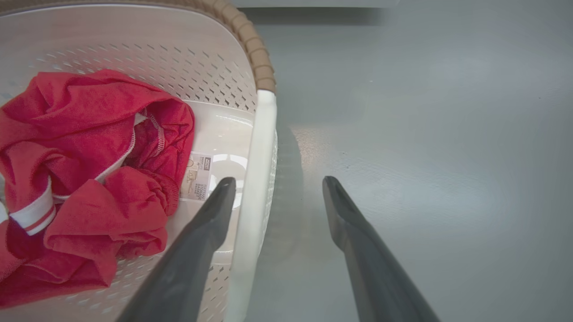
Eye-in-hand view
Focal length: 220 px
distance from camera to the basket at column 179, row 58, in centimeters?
Maybe 18.6 centimeters.

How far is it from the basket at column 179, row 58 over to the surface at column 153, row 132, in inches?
Roughly 3.8 inches in a straight line.

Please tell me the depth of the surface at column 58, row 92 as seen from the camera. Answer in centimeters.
It's roughly 18.7 centimeters from the lens.

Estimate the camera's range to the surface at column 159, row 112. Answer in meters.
Estimated at 0.237 meters.

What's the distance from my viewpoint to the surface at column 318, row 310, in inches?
Maybe 9.0 inches.

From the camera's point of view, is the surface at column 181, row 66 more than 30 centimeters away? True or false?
false

